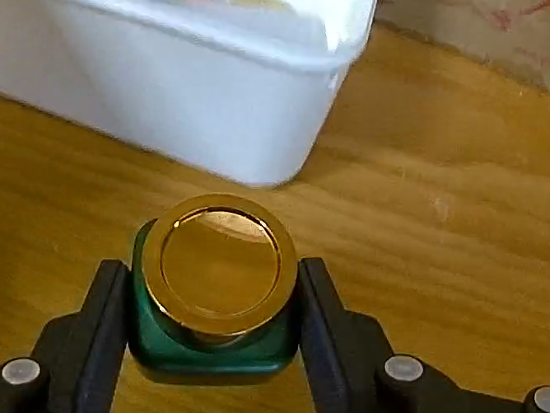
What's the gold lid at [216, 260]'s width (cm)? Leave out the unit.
2.9
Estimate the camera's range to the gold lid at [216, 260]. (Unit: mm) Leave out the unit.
97
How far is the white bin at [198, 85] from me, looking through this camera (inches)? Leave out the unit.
7.0
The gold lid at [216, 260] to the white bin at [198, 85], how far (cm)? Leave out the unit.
9.2
